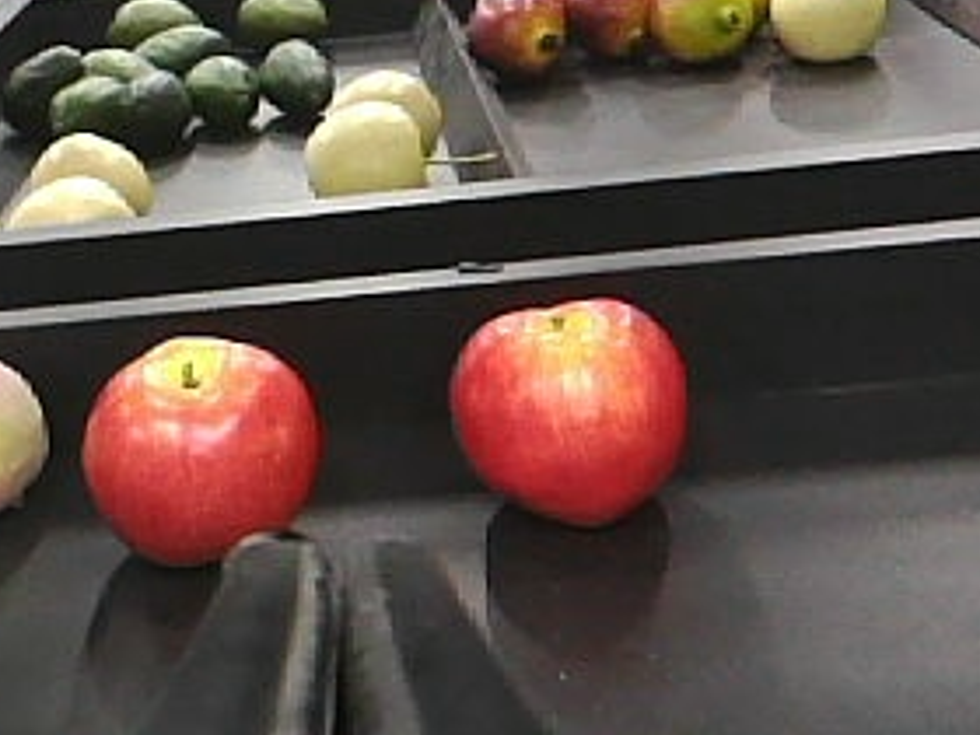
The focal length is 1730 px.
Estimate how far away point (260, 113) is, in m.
1.376
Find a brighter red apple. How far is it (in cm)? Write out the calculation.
Pixel: (572, 386)
Opposite edges: (461, 434), (686, 396)
Size in pixels = sqrt((686 - 461)^2 + (434 - 396)^2) = 228 px
Physical size ≈ 9.2 cm
Depth = focal length * physical size / size in pixels = 1730 * 9.2 / 228 = 69.8 cm
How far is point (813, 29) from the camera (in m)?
1.302
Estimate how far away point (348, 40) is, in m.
1.595
